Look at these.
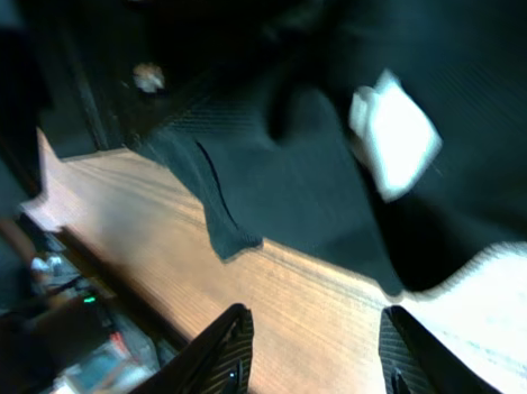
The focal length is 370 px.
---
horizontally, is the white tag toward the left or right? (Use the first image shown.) right
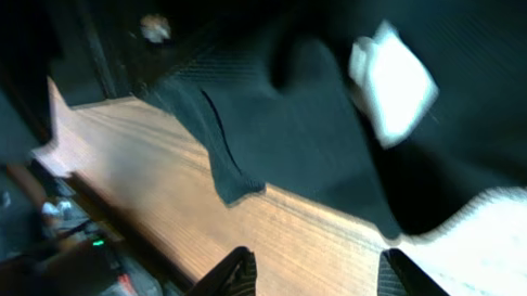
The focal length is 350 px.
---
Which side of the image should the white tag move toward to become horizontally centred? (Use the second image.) left
